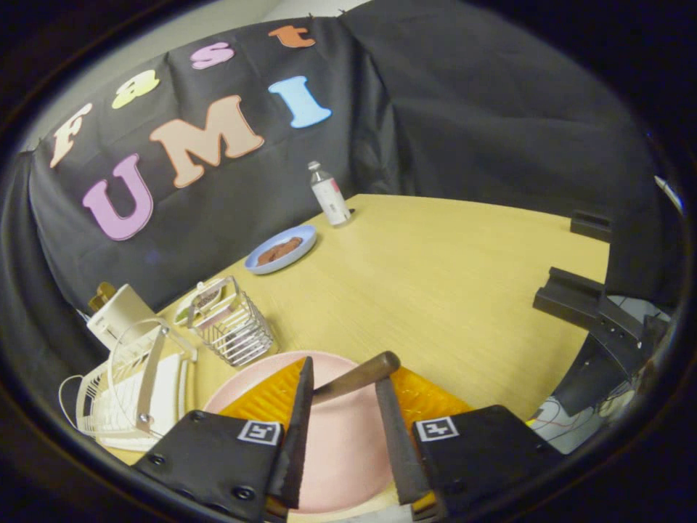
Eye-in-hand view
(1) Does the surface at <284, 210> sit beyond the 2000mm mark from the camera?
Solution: no
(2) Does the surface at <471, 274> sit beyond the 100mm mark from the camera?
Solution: yes
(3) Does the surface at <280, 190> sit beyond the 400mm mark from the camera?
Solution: yes
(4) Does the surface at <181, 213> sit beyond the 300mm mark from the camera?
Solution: yes
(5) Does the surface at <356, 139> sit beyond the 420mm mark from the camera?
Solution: yes
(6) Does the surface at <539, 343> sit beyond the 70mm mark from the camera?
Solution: yes
